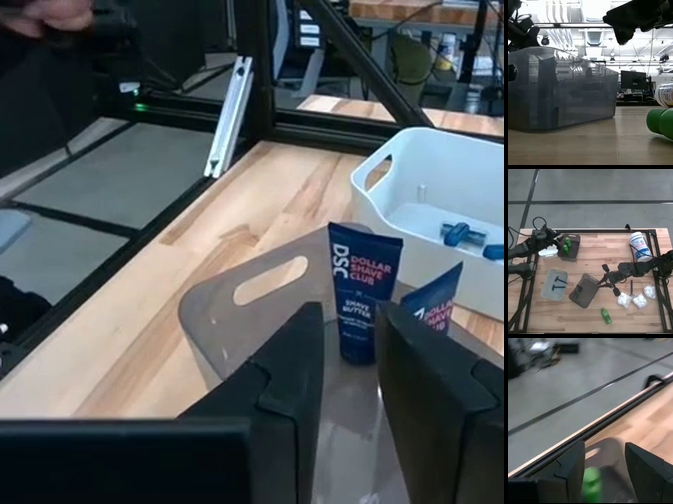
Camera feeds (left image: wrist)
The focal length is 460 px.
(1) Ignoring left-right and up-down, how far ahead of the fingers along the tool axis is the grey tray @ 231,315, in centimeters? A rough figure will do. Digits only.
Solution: 15
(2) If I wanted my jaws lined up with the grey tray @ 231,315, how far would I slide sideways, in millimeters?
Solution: 62 to the left
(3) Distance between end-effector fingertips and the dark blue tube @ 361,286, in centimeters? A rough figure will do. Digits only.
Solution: 17
